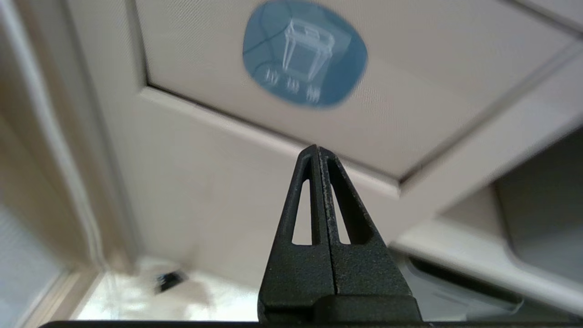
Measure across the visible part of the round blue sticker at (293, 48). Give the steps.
Physical size: about 9.2 cm
Edges: (246, 27), (359, 78)
Size in the image = sqrt((359 - 246)^2 + (78 - 27)^2) = 124 px
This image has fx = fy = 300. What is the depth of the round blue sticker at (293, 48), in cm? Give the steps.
Depth = focal length * physical size / size in the image = 300 * 9.2 / 124 = 22.3 cm
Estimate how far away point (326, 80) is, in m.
0.24
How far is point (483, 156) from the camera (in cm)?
25.5
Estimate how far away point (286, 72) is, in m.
0.24
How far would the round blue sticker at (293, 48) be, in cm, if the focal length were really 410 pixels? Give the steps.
Depth = focal length * physical size / size in the image = 410 * 9.2 / 124 = 30.4 cm
